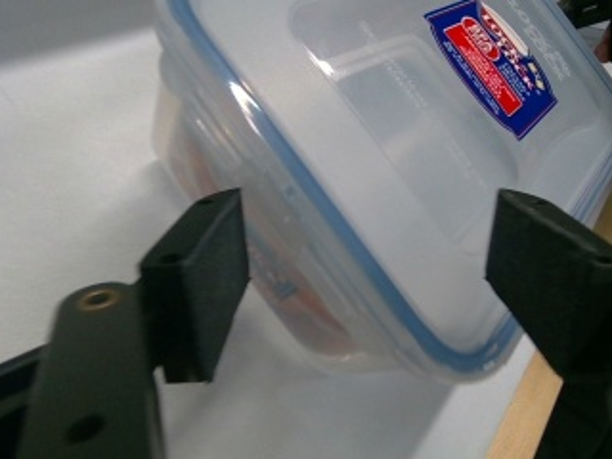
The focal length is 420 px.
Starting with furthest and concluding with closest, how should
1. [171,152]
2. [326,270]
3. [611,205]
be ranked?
[611,205] → [171,152] → [326,270]

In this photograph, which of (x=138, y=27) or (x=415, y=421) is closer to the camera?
(x=415, y=421)

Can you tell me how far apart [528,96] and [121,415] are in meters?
0.185

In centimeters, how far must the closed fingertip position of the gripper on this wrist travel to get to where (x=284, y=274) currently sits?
3.0

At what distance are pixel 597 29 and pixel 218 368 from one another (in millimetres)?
327

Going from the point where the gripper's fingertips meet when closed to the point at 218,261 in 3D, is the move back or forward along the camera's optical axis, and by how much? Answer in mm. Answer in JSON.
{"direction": "back", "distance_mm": 23}

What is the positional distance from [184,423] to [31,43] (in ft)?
0.502

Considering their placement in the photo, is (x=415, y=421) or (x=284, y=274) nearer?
(x=284, y=274)

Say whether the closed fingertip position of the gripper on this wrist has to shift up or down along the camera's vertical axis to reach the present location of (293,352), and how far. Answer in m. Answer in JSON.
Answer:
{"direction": "down", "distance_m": 0.041}

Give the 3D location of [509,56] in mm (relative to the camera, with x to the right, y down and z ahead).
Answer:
(89, -76, 173)

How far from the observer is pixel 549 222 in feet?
0.260

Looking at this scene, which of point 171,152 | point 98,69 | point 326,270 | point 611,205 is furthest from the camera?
point 611,205

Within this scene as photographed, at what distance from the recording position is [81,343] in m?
0.064

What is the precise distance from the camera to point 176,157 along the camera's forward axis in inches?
5.75

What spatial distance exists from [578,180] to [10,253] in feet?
0.675

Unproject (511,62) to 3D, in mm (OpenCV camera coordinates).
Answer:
(89, -73, 173)

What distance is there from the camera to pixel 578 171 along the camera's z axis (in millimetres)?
165

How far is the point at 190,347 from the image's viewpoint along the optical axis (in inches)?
3.00

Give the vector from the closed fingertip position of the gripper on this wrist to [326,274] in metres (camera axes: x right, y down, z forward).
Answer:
(-0.014, 0.009, -0.005)

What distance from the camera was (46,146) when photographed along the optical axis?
151 mm

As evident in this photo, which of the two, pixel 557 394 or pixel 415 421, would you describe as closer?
pixel 415 421

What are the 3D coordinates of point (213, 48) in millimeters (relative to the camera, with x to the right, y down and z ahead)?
(-21, -40, 95)

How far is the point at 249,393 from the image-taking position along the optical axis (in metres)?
0.136

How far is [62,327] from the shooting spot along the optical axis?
68 millimetres

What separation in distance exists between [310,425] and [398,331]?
6.1 cm

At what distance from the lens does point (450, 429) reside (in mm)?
154
